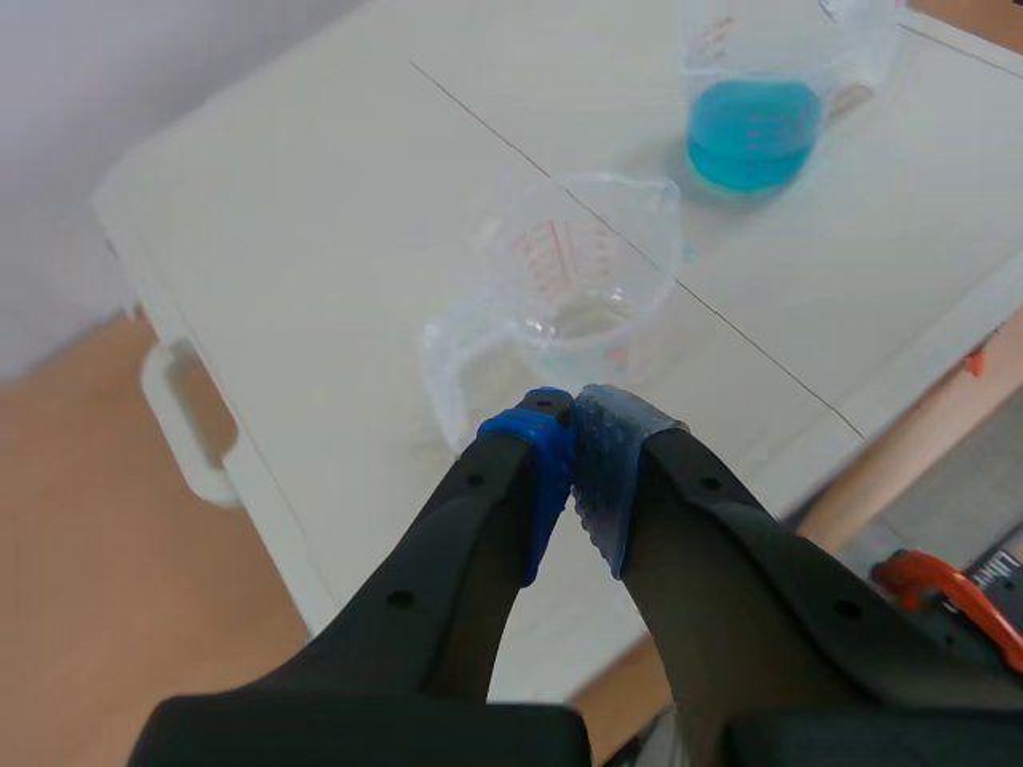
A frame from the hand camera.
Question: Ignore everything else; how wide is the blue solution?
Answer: 74 mm.

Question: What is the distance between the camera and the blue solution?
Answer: 342 mm.

